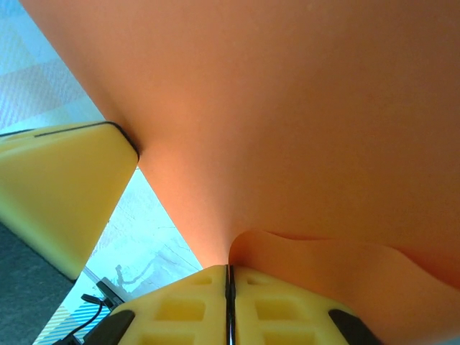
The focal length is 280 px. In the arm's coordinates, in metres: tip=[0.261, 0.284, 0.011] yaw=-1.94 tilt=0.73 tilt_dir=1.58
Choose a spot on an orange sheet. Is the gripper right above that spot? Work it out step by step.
Orange sheet: at (296, 118)
Spot straight below the gripper: (237, 272)
Error right in the image ≈ 0.013 m
Error up in the image ≈ 0.063 m
Image right, in the arm's axes = (cos(yaw), sin(yaw)) = (cos(-1.94), sin(-1.94)) = (-0.361, -0.933)
Image up, in the arm's axes = (-sin(yaw), cos(yaw)) = (0.933, -0.361)
Move = error right · image right + error up · image up = 0.013 · (-0.361, -0.933) + 0.063 · (0.933, -0.361) = (0.054, -0.035) m
Target = tip + move = (0.261, 0.284) + (0.054, -0.035) = (0.315, 0.249) m
Distance to move = √(0.054² + (-0.035)²) = 0.064 m
Lined up (within 0.02 m)? 0.064 ≥ 0.02, so no
